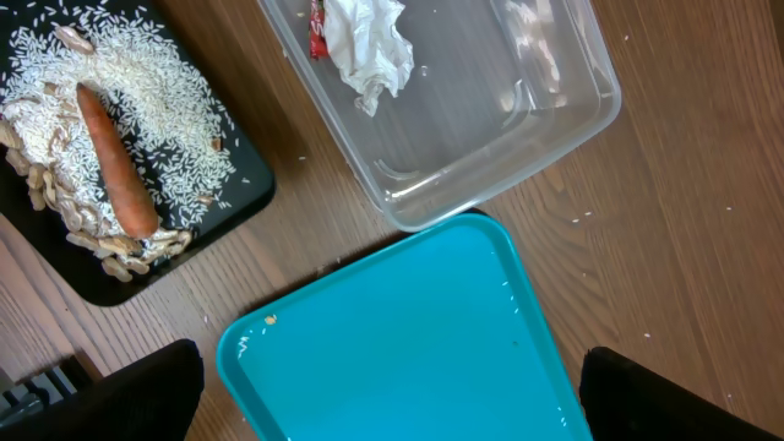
Question: how much distance between gripper fingers and the black tray located at (75, 262)
Report lengths in mm. Leave out the unit.
Answer: 358

Question: left or right of the gripper, the carrot located at (129, 196)?
Answer: left

Question: How far must the jaws travel forward to reach the level of the carrot located at (129, 196)? Report lengths in mm. Leave out the unit.
Answer: 217

